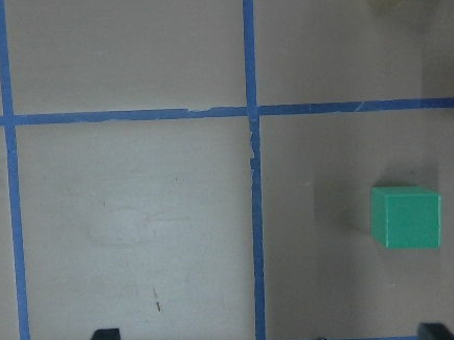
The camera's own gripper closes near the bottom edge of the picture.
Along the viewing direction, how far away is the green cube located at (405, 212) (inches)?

16.8 in.

